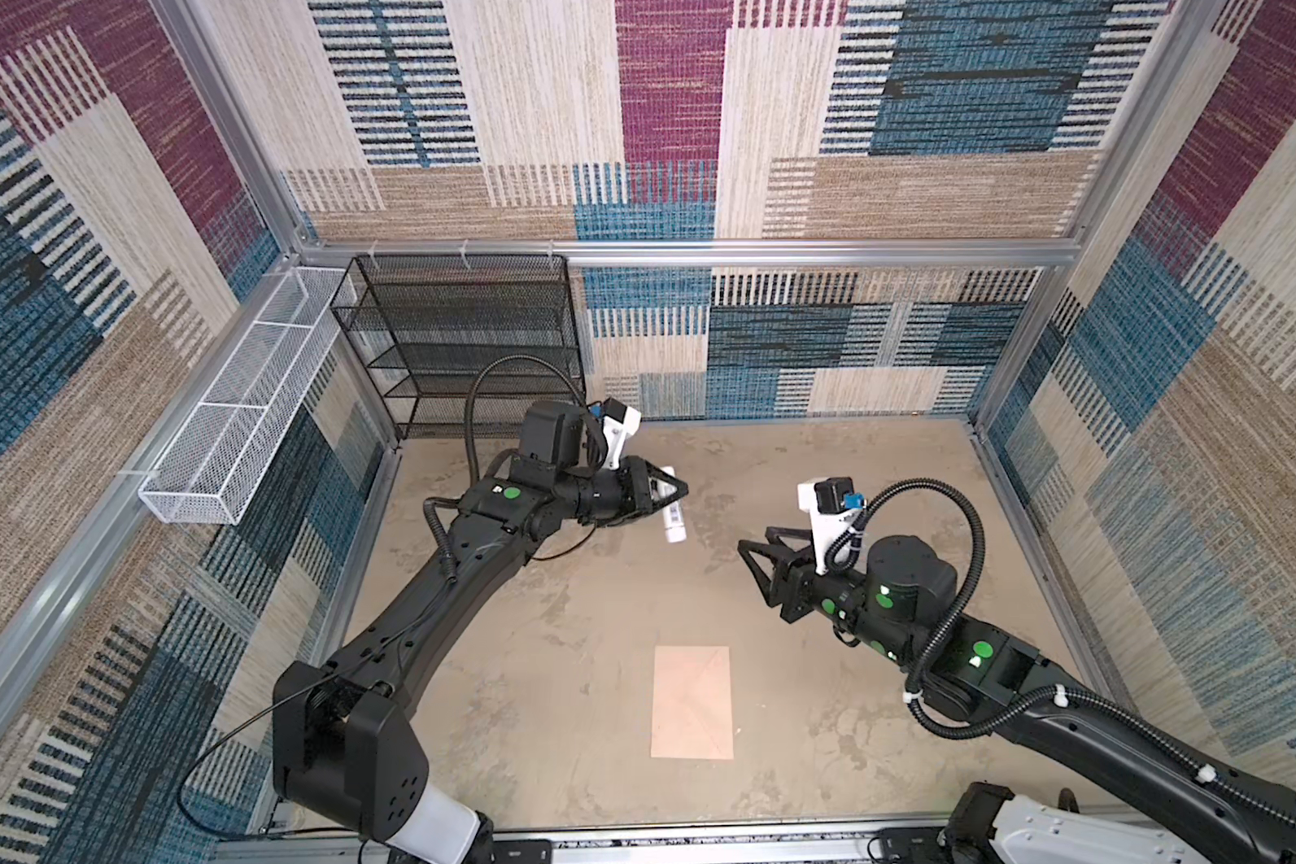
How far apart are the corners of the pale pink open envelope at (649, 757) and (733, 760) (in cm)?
11.5
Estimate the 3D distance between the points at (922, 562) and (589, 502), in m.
0.341
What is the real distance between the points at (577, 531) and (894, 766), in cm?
59.8
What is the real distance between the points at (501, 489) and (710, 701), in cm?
47.7
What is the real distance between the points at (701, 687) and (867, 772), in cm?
24.4
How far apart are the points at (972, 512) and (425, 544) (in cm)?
85.6
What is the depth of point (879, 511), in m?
0.584
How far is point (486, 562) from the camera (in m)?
0.534
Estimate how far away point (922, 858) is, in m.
0.746
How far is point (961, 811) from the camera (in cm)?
68.2
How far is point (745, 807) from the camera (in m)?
0.798
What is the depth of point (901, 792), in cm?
81.0
